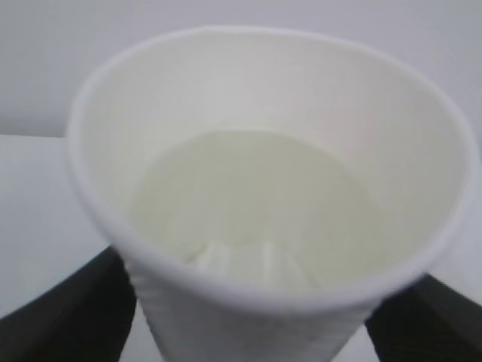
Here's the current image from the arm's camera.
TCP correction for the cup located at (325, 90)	Right by 2.4 centimeters, up by 5.4 centimeters.
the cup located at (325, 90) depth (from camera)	11.7 centimeters.
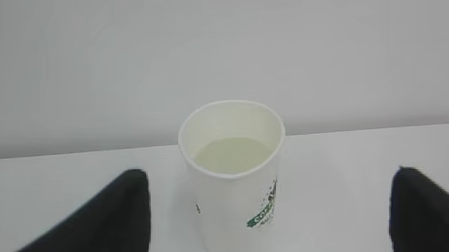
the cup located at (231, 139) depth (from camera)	39.3 centimeters.
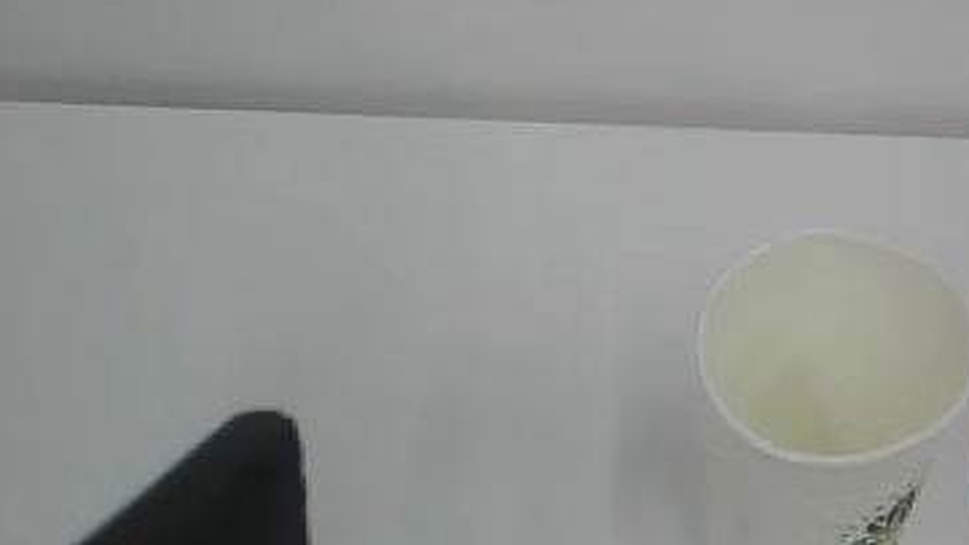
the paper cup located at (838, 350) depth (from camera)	44.1 centimeters.
